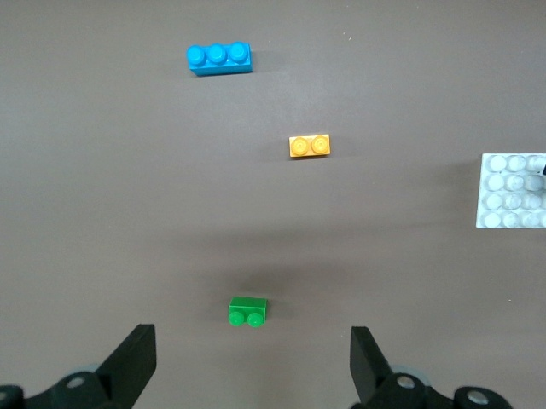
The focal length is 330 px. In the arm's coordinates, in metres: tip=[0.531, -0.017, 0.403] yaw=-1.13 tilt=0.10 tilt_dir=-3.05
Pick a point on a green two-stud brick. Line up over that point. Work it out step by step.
Green two-stud brick: pixel (247, 310)
Going straight down, the gripper lands at: (278, 200)
Offset right in the picture: about -0.054 m
Offset up in the picture: about -0.186 m
Picture right, in the arm's axes = (cos(yaw), sin(yaw)) = (cos(-1.13), sin(-1.13)) = (0.427, -0.904)
Picture up, in the arm's axes = (-sin(yaw), cos(yaw)) = (0.904, 0.427)
Move = offset right * picture right + offset up * picture up = -0.054 * (0.427, -0.904) + (-0.186) * (0.904, 0.427) = (-0.191, -0.031) m
Target = tip + move = (0.531, -0.017) + (-0.191, -0.031) = (0.340, -0.048) m
Distance to move = sqrt((-0.191)^2 + (-0.031)^2) = 0.193 m
Lined up before moving (within 0.02 m)? 0.193 >= 0.02, so no
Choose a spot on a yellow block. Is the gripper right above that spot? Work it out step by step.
Yellow block: pixel (316, 145)
Going straight down, the gripper lands at: (278, 200)
Offset right in the picture: about 0.062 m
Offset up in the picture: about 0.092 m
Picture right, in the arm's axes = (cos(yaw), sin(yaw)) = (cos(-1.13), sin(-1.13)) = (0.427, -0.904)
Picture up, in the arm's axes = (-sin(yaw), cos(yaw)) = (0.904, 0.427)
Move = offset right * picture right + offset up * picture up = 0.062 * (0.427, -0.904) + 0.092 * (0.904, 0.427) = (0.110, -0.017) m
Target = tip + move = (0.531, -0.017) + (0.110, -0.017) = (0.641, -0.034) m
Distance to move = sqrt(0.110^2 + (-0.017)^2) = 0.111 m
Lined up (within 0.02 m)? 0.111 >= 0.02, so no
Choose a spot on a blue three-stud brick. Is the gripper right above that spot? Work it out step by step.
Blue three-stud brick: pixel (217, 59)
Going straight down, the gripper lands at: (278, 200)
Offset right in the picture: about -0.084 m
Offset up in the picture: about 0.222 m
Picture right, in the arm's axes = (cos(yaw), sin(yaw)) = (cos(-1.13), sin(-1.13)) = (0.427, -0.904)
Picture up, in the arm's axes = (-sin(yaw), cos(yaw)) = (0.904, 0.427)
Move = offset right * picture right + offset up * picture up = -0.084 * (0.427, -0.904) + 0.222 * (0.904, 0.427) = (0.165, 0.171) m
Target = tip + move = (0.531, -0.017) + (0.165, 0.171) = (0.696, 0.154) m
Distance to move = sqrt(0.165^2 + 0.171^2) = 0.238 m
Lined up (within 0.02 m)? 0.238 >= 0.02, so no
